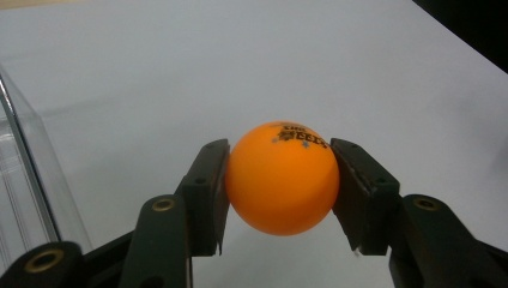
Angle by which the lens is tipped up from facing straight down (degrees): 34
